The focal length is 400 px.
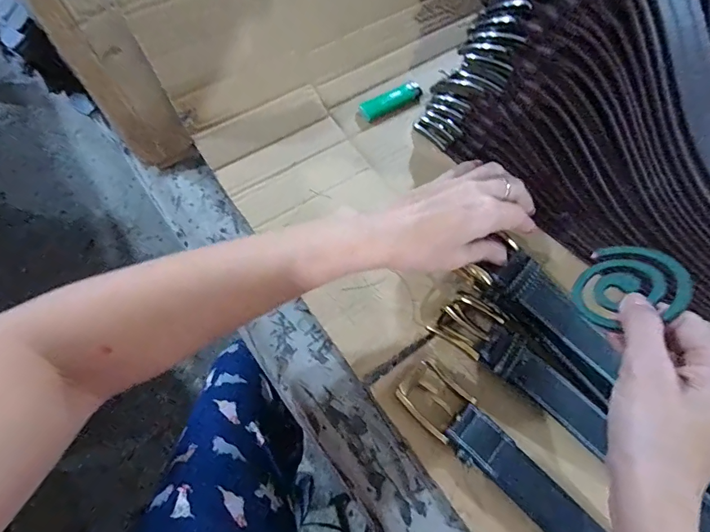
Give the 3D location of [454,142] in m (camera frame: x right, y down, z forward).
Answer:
(0.110, -0.137, 0.445)

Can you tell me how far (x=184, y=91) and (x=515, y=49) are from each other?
1.036ft

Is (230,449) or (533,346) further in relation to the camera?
(230,449)

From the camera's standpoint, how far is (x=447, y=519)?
0.981 ft

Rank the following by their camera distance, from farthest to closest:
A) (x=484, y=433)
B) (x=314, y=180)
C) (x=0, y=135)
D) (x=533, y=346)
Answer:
1. (x=0, y=135)
2. (x=314, y=180)
3. (x=533, y=346)
4. (x=484, y=433)

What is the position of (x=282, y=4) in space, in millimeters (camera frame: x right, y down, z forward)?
(-77, -275, 421)

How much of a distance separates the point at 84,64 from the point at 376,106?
30.0 centimetres

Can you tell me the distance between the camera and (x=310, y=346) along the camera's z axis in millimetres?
354

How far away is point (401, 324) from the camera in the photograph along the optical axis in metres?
0.363

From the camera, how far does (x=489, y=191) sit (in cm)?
29.3

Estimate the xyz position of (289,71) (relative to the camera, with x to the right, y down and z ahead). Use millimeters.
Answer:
(-73, -217, 449)

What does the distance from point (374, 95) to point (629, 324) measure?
14.50 inches

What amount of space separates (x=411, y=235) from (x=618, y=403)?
153 millimetres

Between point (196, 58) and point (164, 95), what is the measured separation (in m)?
0.049

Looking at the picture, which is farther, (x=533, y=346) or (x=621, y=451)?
(x=533, y=346)

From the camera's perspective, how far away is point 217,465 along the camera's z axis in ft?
1.425

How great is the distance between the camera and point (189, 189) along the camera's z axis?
0.420m

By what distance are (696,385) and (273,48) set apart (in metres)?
0.458

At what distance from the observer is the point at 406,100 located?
480 mm

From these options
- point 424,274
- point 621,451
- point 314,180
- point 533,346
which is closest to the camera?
point 621,451

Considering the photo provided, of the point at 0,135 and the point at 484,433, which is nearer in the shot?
the point at 484,433

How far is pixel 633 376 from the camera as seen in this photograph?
22.1 cm

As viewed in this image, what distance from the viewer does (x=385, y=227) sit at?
0.875 feet
